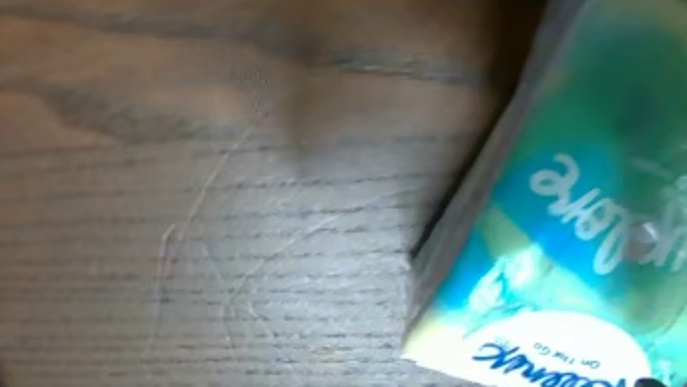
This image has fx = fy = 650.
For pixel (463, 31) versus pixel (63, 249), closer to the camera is pixel (463, 31).
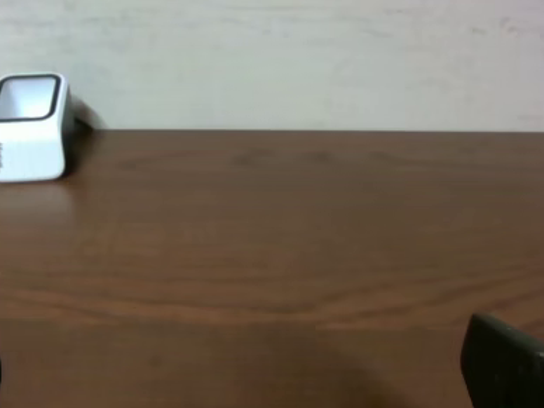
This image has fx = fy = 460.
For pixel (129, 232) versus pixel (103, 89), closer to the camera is pixel (129, 232).
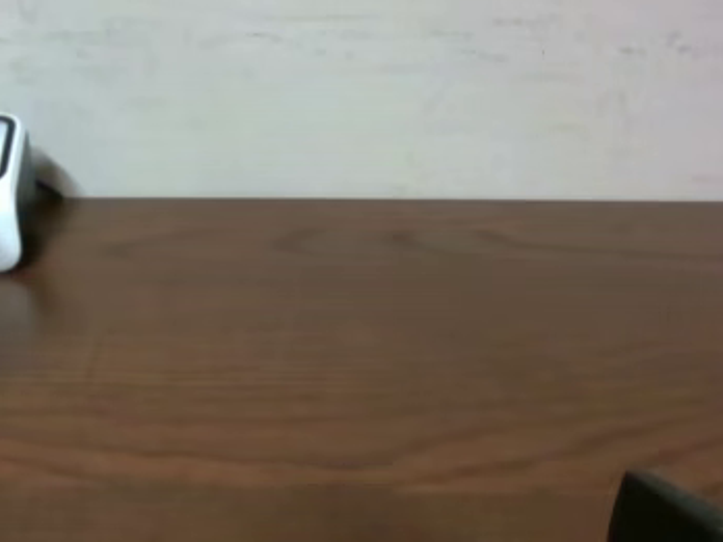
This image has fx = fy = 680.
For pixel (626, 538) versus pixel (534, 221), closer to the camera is pixel (626, 538).
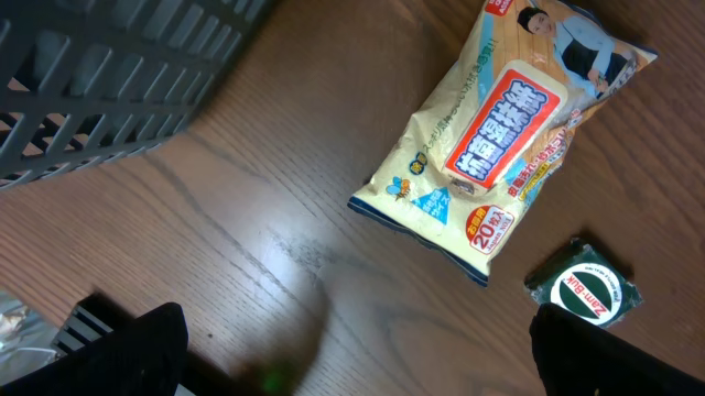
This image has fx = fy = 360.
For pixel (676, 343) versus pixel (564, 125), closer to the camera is pixel (564, 125).
